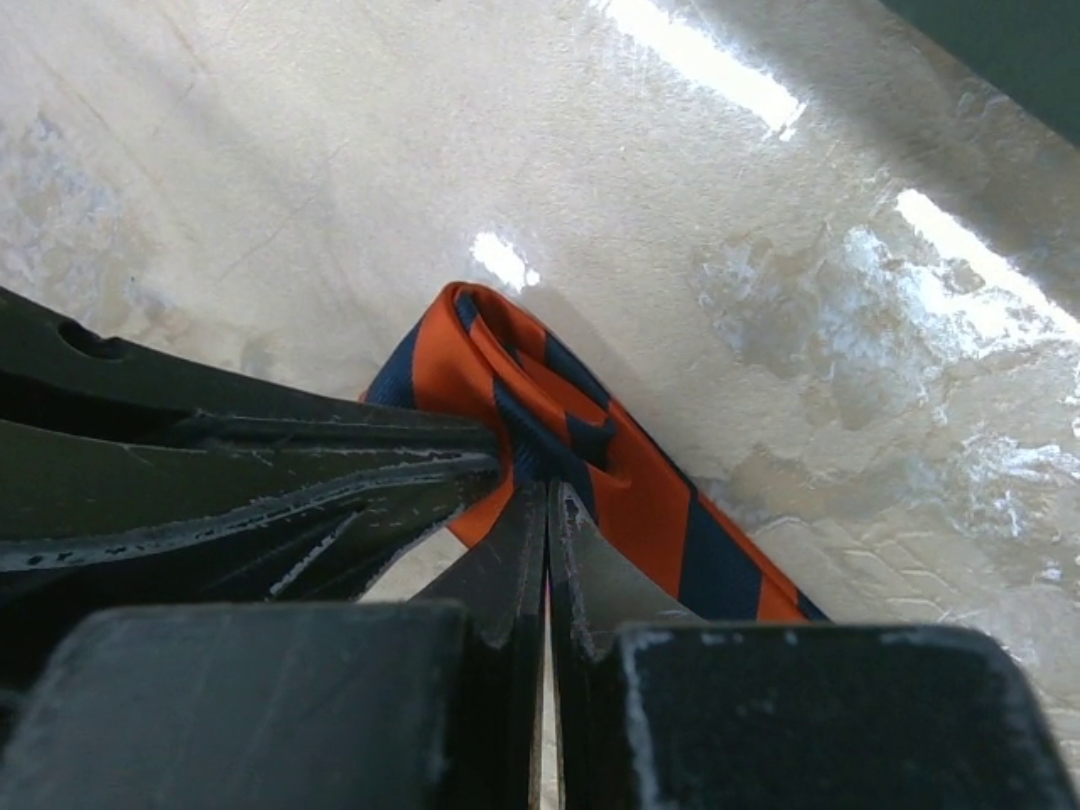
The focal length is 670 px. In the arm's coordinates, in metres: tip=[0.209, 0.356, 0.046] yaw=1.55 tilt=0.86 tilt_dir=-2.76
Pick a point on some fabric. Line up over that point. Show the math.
Fabric: pixel (478, 358)
Going straight down, the gripper lands at: (601, 469)
Offset right in the image: about -0.014 m
Offset up in the image: about 0.030 m
Image right, in the arm's axes = (cos(yaw), sin(yaw)) = (cos(1.55), sin(1.55)) = (0.021, 1.000)
Image up, in the arm's axes = (-sin(yaw), cos(yaw)) = (-1.000, 0.021)
Move = offset right * image right + offset up * image up = -0.014 * (0.021, 1.000) + 0.030 * (-1.000, 0.021) = (-0.030, -0.013) m
Goal = tip + move = (0.209, 0.356) + (-0.030, -0.013) = (0.179, 0.343) m
Distance to move = sqrt((-0.030)^2 + (-0.013)^2) = 0.033 m
Lined up before moving (within 0.02 m)? 0.033 >= 0.02, so no
